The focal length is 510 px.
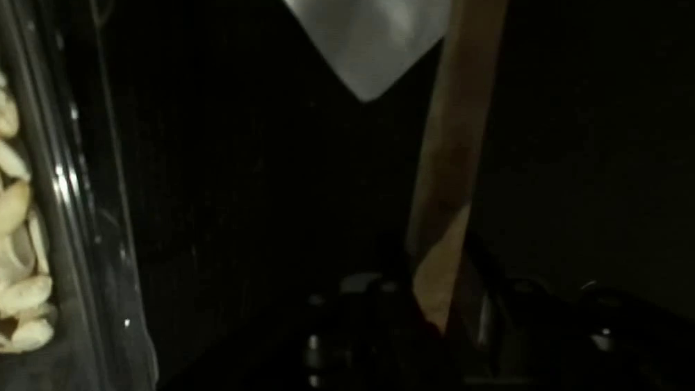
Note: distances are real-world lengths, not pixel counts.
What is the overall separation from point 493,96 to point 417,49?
58 millimetres

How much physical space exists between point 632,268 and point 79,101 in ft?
1.165

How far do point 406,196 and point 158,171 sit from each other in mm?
114

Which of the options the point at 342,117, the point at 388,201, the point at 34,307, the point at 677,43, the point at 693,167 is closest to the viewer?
the point at 34,307

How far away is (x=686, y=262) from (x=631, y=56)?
20.3 cm

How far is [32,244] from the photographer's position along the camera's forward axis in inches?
6.07

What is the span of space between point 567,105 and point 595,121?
25mm

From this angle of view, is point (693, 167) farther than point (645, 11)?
Yes

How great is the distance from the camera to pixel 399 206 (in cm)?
24.3

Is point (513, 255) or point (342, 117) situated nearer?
point (342, 117)

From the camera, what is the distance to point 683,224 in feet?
1.183

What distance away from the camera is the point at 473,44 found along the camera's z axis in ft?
0.451

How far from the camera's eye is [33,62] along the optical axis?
13.5 centimetres

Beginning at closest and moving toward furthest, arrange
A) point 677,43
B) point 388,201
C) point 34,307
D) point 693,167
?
point 34,307, point 388,201, point 677,43, point 693,167

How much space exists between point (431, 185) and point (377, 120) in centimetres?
7.5

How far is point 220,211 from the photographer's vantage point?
201 millimetres

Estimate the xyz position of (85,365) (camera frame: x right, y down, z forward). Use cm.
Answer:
(-9.6, 6.3, 18.2)

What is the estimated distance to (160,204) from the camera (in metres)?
0.186

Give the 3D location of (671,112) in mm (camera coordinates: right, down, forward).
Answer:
(183, -47, 299)

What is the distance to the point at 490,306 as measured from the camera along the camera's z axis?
136mm

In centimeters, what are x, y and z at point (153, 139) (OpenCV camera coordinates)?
(-6.7, -1.9, 17.4)

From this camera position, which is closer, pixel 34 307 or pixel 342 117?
pixel 34 307

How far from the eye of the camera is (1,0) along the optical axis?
0.125 meters
